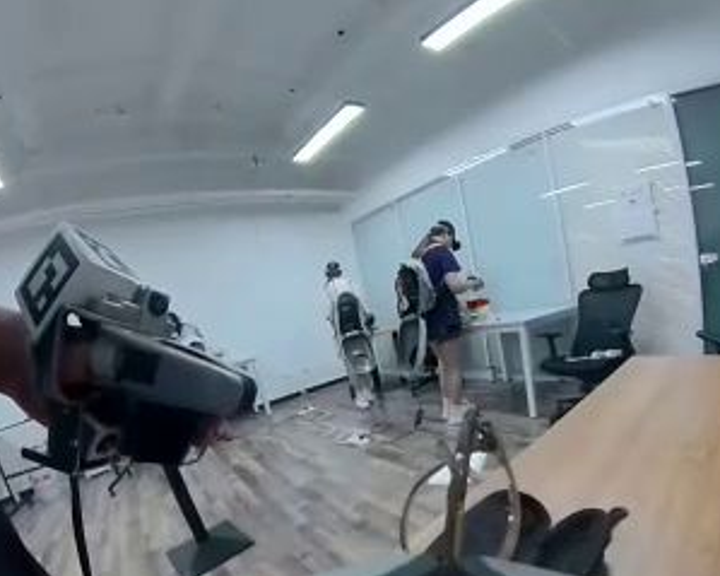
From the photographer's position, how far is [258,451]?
311.6 centimetres

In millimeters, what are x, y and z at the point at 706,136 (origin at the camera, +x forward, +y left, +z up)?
(2027, -2525, 1377)

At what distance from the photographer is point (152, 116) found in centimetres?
408.3

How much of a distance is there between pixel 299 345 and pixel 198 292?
151.6 cm

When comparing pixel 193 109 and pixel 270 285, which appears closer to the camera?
pixel 193 109

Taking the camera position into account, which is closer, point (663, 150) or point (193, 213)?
point (663, 150)

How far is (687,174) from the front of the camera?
85.69 inches

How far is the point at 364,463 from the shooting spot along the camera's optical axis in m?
2.33

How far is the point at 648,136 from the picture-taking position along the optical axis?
2.40 metres

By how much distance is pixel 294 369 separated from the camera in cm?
510.1

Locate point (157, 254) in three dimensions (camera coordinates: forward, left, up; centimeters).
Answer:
(464.8, 255.9, 49.6)

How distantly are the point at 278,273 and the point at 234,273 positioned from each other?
23.47 inches

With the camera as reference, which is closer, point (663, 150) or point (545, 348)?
point (663, 150)

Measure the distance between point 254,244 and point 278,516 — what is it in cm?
401.7

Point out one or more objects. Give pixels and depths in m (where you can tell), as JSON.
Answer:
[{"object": "case", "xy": [543, 541], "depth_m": 0.247}, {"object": "glasses", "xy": [461, 483]}]

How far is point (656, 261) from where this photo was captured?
240.1 centimetres

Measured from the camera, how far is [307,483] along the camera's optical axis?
222.9 centimetres

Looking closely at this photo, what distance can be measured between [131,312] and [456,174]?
13.837 ft
